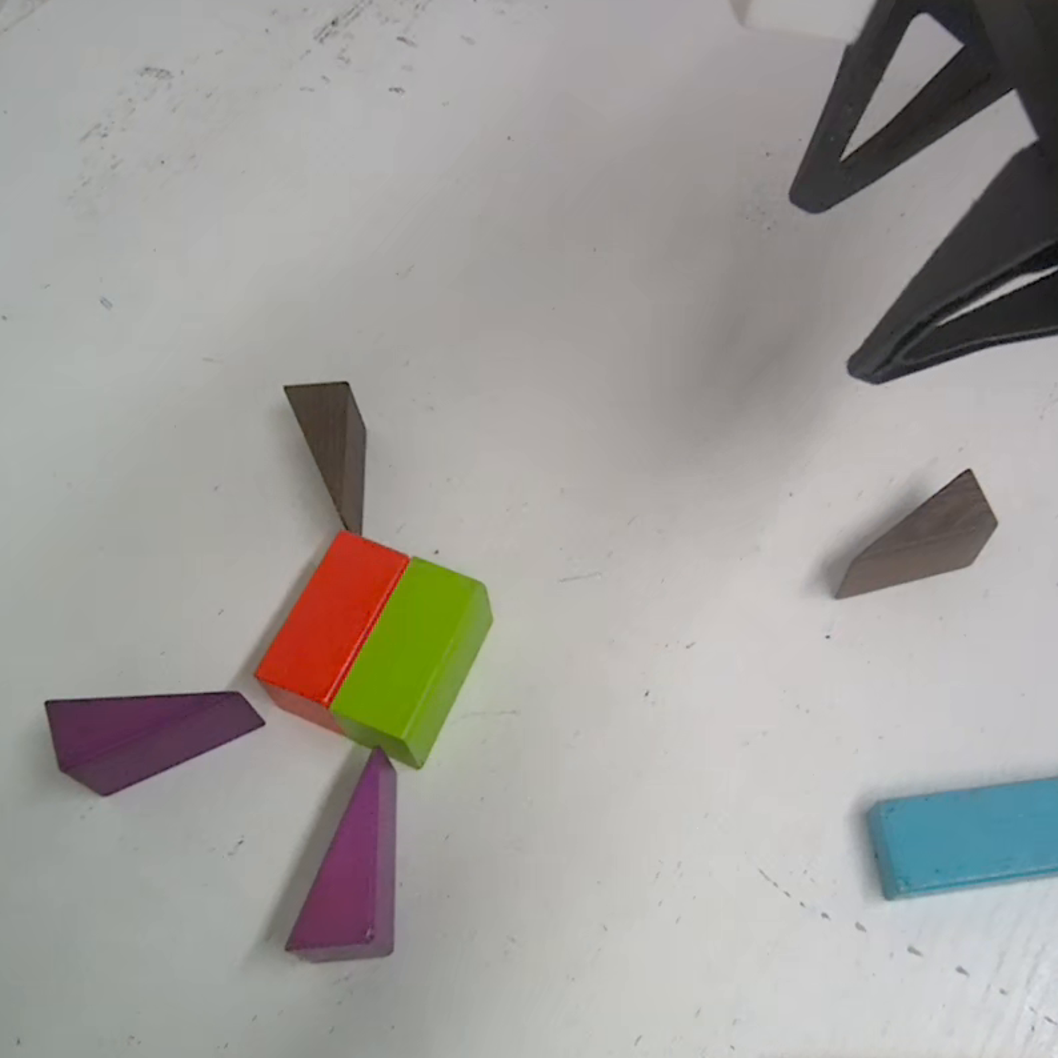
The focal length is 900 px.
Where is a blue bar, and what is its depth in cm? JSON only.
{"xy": [1028, 828], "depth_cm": 30.2}
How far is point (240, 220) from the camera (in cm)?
43.5
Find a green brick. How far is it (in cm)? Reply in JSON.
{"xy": [405, 678], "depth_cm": 30.4}
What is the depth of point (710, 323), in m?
0.413
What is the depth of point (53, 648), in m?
0.336
